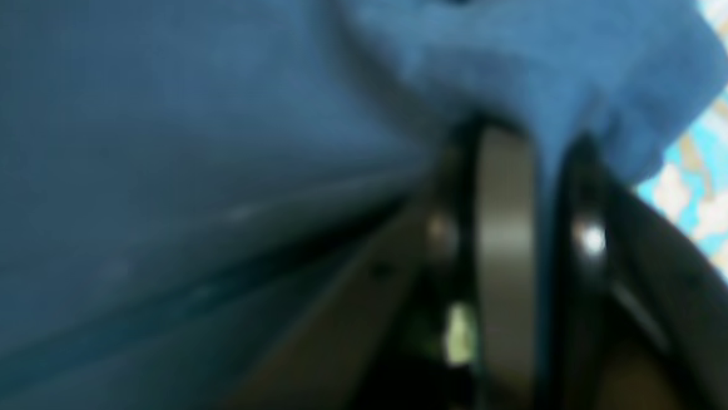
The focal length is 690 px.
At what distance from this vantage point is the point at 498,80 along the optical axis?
0.380ft

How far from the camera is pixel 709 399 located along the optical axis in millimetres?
59

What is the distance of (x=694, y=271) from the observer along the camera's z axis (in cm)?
7.6

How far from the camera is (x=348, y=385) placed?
6.9 centimetres

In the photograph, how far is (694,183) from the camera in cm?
22.5

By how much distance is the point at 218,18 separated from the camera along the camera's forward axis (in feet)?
0.800

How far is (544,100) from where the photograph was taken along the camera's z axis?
11.0cm

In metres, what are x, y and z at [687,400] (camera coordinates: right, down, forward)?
(0.032, 0.020, 0.064)

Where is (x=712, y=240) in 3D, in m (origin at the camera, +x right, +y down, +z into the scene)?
(0.122, 0.012, 0.222)

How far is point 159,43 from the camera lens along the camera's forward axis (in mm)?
248

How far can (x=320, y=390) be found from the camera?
0.069 metres

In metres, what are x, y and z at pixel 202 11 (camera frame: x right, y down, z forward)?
(-0.050, -0.064, 0.245)
